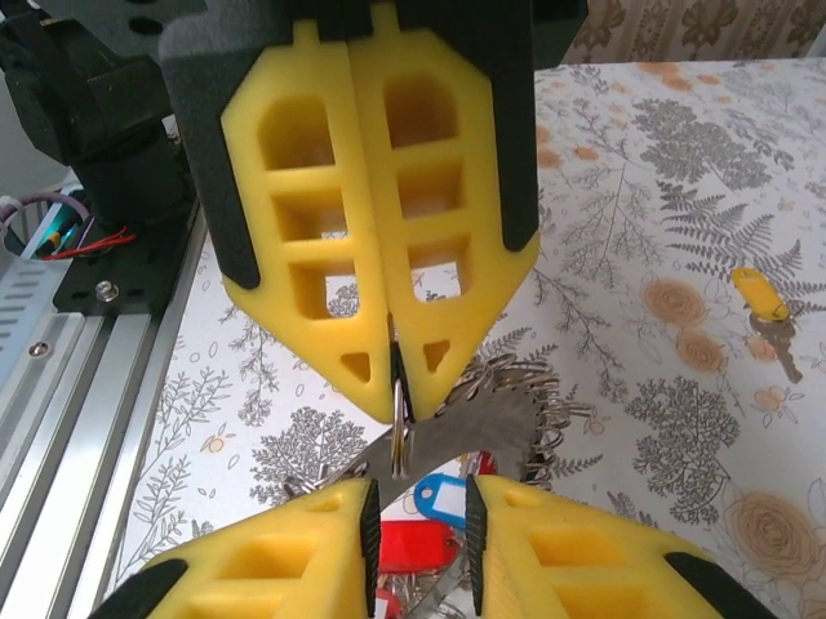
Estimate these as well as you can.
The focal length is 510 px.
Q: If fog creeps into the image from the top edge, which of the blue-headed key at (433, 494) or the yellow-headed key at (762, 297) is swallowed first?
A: The yellow-headed key
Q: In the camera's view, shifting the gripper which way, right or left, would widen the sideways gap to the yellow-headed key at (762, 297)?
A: Left
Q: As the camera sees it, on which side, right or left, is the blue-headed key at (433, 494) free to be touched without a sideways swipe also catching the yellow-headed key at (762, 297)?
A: Left
